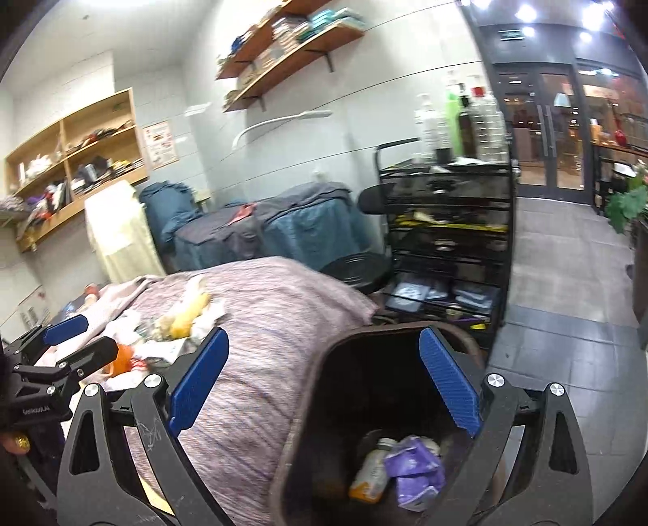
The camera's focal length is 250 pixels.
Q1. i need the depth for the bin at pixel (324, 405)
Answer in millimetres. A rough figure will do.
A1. 285

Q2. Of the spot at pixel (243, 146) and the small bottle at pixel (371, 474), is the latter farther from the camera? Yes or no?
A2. No

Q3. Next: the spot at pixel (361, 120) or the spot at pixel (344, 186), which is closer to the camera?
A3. spot at pixel (361, 120)

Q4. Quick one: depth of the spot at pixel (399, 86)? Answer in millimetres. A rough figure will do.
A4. 846

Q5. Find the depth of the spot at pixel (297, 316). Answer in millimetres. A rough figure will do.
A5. 335

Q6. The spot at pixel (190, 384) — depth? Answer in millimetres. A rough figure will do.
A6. 72

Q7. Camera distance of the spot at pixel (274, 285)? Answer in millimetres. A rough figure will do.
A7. 396

